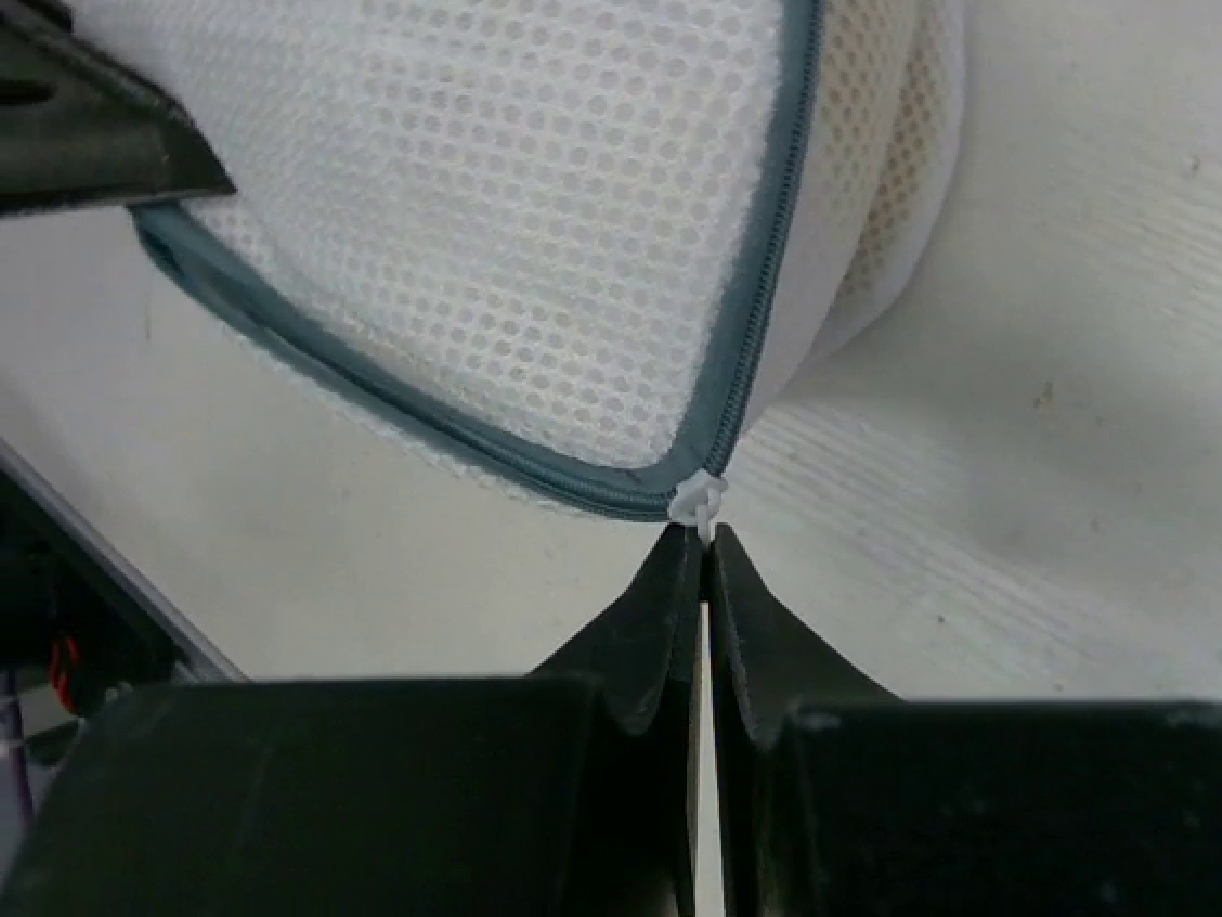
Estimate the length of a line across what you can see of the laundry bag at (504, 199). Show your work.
Physical span ≈ 17.0 cm
Opposite edges: (226, 199), (941, 199)
Span in pixels = 941 − 226 = 715 px
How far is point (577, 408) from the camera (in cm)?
14.3
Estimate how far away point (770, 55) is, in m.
0.12
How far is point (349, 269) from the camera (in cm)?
15.8
